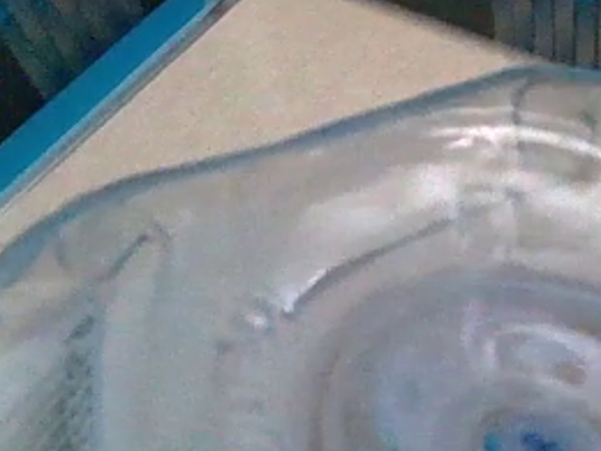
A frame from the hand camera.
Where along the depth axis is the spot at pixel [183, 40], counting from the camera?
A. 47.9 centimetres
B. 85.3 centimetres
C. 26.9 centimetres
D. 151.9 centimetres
B
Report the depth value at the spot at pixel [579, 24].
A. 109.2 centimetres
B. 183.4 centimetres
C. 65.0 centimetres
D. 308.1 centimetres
C
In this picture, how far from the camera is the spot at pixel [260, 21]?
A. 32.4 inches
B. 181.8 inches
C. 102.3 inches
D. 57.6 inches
A
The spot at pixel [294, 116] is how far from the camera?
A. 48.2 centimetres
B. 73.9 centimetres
B
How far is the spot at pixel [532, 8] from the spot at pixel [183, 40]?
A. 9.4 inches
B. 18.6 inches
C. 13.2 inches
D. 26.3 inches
C
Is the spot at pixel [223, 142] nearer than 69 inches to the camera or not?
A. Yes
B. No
A
